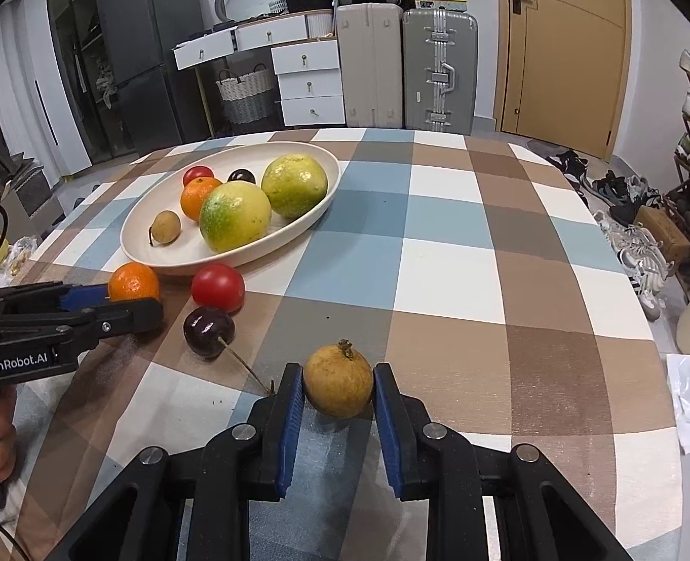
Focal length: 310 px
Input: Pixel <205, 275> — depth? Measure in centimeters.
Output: 16.1 cm.
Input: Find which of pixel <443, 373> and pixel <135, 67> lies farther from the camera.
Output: Pixel <135, 67>.
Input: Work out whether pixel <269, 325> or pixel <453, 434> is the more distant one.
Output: Pixel <269, 325>.
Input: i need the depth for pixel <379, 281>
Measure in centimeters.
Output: 18.7 cm.
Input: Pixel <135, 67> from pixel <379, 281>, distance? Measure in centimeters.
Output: 235.2 cm.
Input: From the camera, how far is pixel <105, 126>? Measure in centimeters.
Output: 184.5 cm.
